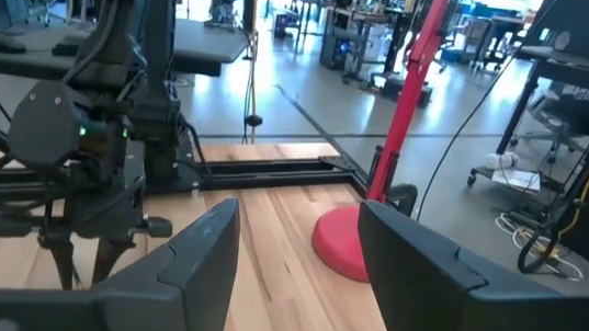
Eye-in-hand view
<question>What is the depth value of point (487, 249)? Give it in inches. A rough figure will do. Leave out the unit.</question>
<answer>84</answer>
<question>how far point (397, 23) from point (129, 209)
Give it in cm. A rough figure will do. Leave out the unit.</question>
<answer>490</answer>
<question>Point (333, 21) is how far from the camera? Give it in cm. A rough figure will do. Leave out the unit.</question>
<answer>498</answer>
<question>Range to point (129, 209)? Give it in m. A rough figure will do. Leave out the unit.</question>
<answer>0.36</answer>
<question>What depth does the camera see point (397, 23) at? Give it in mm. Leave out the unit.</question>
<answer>4649</answer>
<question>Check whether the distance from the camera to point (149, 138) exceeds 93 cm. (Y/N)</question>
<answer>N</answer>
